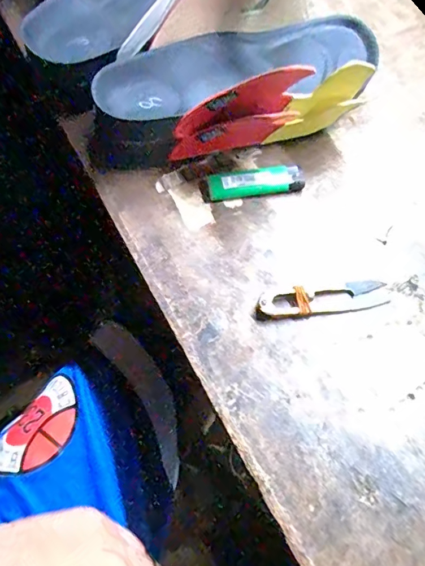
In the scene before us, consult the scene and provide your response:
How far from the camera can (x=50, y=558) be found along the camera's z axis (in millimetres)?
211

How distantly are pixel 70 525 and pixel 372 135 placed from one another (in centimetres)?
38.3

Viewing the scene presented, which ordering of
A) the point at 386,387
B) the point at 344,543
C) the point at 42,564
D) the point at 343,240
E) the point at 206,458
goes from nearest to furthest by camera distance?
the point at 42,564 < the point at 344,543 < the point at 386,387 < the point at 343,240 < the point at 206,458

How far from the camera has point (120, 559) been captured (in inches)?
8.87

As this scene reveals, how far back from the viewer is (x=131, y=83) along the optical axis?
36.6cm

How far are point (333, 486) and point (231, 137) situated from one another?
268 millimetres

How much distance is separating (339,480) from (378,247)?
180 mm

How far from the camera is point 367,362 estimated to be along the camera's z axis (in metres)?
0.32

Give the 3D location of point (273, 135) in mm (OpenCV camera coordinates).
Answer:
(52, -127, 388)

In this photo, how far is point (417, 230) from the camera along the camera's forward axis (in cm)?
37.1

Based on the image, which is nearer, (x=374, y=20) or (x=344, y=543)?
(x=344, y=543)

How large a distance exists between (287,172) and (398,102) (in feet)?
0.47

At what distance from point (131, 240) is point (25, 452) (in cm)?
22.1

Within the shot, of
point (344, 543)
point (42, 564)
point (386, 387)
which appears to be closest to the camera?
point (42, 564)

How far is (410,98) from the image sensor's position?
1.399 feet

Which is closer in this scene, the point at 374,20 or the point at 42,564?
the point at 42,564

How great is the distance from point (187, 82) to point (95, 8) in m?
0.12

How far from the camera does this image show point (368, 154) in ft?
1.33

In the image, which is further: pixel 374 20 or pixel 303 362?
pixel 374 20

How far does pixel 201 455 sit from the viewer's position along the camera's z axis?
0.45m

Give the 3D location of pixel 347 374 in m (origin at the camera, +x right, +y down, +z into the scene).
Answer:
(0.095, 0.065, 0.319)

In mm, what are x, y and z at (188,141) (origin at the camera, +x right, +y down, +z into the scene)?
(-19, -114, 365)

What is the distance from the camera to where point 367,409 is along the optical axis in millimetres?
309
